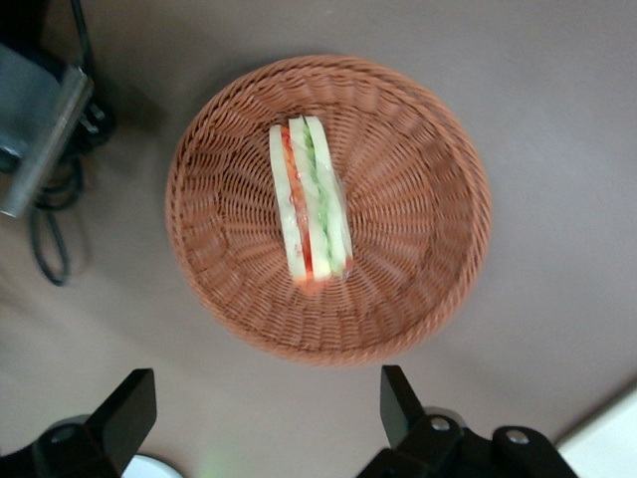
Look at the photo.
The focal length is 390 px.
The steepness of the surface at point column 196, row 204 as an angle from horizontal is 60 deg.
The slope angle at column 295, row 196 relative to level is 46 deg.
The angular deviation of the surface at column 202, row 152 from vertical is 28 deg.
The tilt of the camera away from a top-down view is 22 deg.
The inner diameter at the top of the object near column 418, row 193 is 0.273m.
